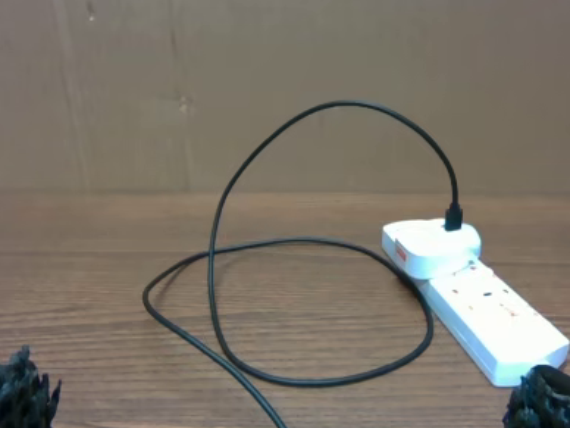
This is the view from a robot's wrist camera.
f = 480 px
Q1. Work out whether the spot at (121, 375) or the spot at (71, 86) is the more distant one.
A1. the spot at (71, 86)

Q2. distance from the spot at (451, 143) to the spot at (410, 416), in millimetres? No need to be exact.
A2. 390 millimeters

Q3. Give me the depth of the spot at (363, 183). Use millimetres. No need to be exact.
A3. 630 millimeters

